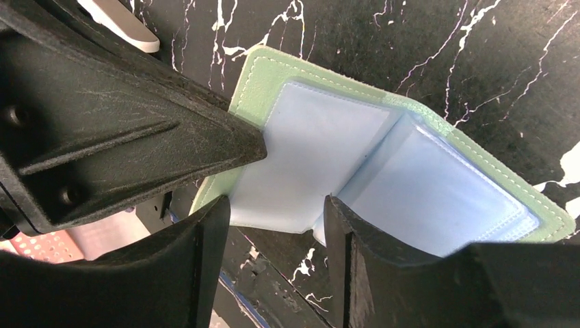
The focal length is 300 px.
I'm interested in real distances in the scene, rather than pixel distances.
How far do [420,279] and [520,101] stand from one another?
4.35 inches

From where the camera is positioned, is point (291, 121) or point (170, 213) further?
point (170, 213)

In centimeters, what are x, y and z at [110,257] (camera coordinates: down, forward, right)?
(2.2, 7.2, -4.4)

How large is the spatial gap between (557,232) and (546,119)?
0.152 ft

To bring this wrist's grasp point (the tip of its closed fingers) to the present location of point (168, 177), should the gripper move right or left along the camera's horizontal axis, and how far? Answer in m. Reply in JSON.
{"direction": "left", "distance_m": 0.039}

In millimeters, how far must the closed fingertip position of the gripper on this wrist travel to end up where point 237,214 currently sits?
21

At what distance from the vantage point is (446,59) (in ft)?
0.421

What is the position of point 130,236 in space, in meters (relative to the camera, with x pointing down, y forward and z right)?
(0.096, 0.411, -0.224)

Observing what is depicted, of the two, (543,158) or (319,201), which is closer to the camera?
(543,158)

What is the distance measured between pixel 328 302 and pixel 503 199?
0.137 metres

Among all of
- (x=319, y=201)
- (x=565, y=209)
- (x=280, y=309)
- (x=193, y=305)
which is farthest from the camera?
(x=280, y=309)

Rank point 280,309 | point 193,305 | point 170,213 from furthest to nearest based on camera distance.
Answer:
point 170,213 → point 280,309 → point 193,305

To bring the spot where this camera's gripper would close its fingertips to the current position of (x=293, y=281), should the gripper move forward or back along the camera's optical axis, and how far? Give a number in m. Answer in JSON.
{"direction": "forward", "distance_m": 0.077}

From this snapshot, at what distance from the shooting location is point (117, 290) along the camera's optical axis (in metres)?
0.048

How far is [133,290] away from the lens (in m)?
0.053

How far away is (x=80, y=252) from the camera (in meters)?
0.597

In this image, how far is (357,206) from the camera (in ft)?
0.499

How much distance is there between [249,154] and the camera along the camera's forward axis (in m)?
0.117

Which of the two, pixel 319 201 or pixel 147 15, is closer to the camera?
pixel 319 201

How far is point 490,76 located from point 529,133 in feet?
0.090

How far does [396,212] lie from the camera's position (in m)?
0.141

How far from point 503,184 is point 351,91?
0.240 feet

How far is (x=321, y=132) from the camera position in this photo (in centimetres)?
12.2

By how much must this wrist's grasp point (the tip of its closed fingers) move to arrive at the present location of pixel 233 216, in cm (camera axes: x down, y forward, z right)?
(0.8, 0.4, -2.2)

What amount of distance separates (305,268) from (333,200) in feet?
0.330

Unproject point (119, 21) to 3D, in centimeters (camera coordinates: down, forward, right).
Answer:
(-11.9, 24.1, -14.0)

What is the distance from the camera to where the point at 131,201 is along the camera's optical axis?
0.355ft
